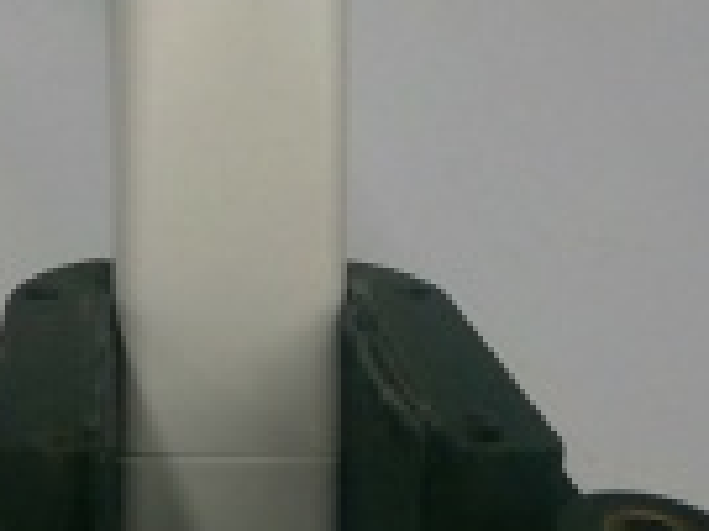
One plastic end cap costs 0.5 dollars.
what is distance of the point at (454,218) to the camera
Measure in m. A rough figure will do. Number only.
0.22

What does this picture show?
A long, smooth, off-white object sits between two dark gripper jaws in front of a plain grey background.

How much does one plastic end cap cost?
One plastic end cap costs 0.5 dollars.

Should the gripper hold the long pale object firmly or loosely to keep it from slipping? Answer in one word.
Firmly

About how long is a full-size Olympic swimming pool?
An Olympic swimming pool is 50 metres long.

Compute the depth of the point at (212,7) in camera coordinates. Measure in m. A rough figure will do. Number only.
0.09

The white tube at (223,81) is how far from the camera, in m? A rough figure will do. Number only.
0.09

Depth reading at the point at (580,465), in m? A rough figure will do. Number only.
0.20

